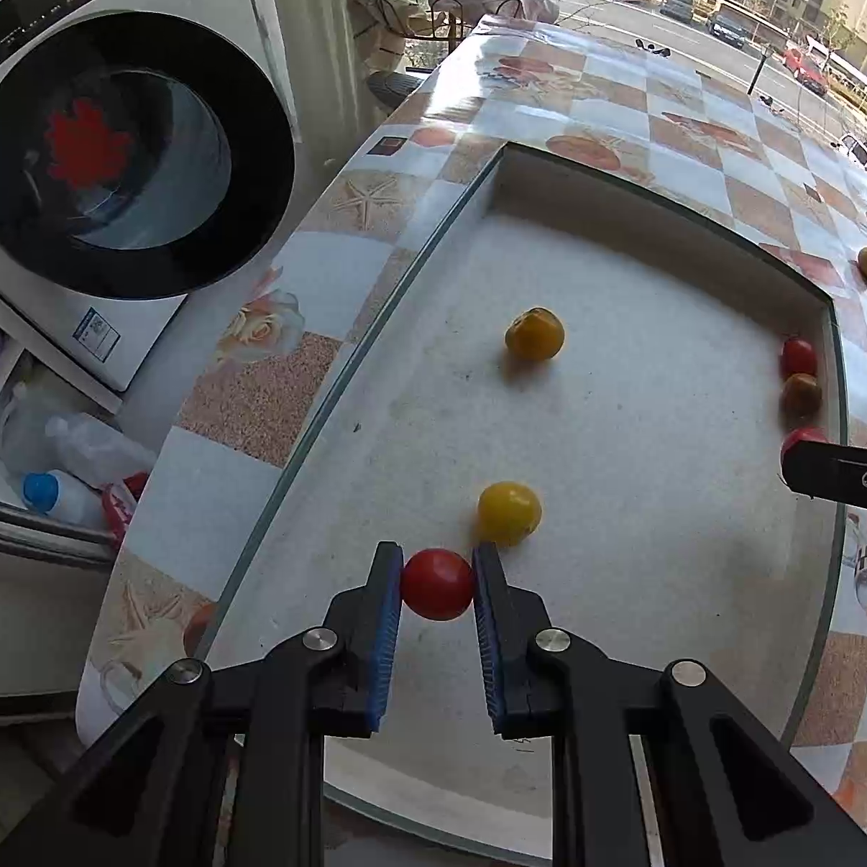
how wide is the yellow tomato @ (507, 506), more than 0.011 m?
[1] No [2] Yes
[2]
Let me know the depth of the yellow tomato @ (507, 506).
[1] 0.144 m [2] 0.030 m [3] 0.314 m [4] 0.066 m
[1]
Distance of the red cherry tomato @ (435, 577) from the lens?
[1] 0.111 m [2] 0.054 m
[1]
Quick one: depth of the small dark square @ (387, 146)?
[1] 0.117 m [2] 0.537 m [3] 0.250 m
[3]
